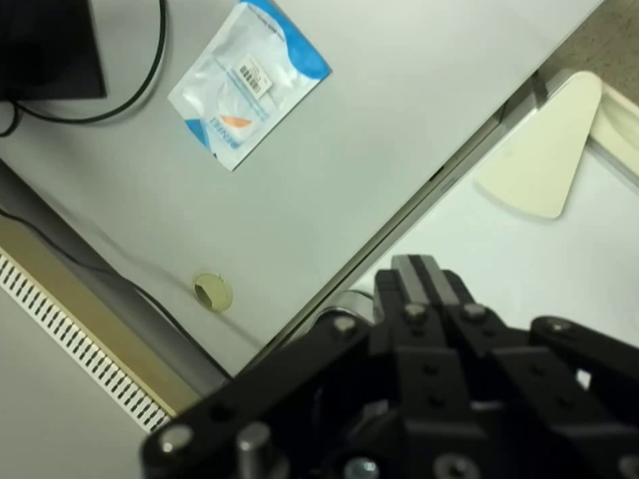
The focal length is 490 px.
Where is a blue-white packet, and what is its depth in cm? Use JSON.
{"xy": [259, 67], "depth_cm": 60.3}
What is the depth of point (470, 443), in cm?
7.6
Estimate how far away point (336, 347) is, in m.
0.11
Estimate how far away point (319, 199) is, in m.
0.63
